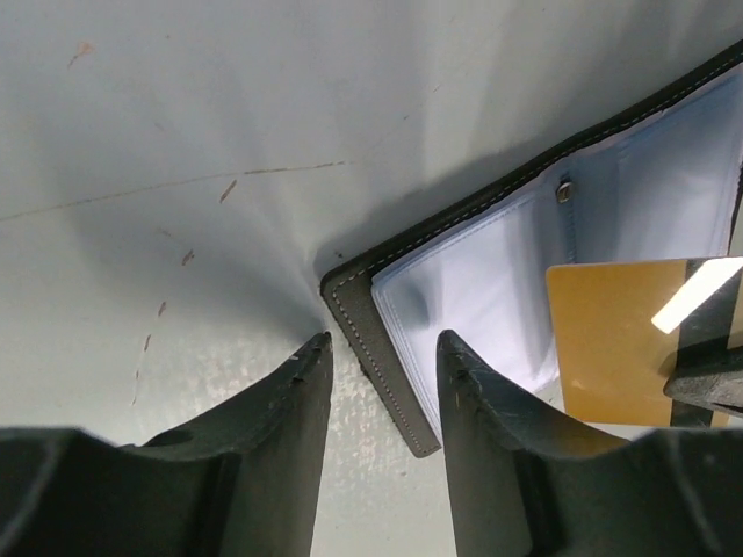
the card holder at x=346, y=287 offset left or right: 1 cm left
